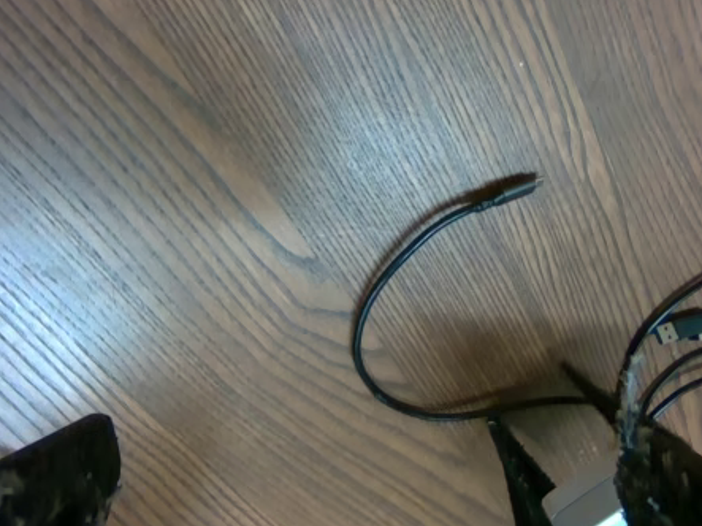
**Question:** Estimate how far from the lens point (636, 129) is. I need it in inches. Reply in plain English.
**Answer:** The camera is separated from point (636, 129) by 11 inches.

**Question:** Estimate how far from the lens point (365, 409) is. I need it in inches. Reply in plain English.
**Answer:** The camera is separated from point (365, 409) by 12 inches.

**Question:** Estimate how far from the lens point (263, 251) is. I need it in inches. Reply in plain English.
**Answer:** The camera is separated from point (263, 251) by 10 inches.

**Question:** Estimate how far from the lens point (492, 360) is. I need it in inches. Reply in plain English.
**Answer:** The camera is separated from point (492, 360) by 12 inches.

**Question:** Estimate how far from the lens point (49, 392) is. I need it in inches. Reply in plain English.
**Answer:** The camera is separated from point (49, 392) by 10 inches.

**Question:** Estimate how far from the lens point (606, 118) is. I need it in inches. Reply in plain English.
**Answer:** The camera is separated from point (606, 118) by 11 inches.

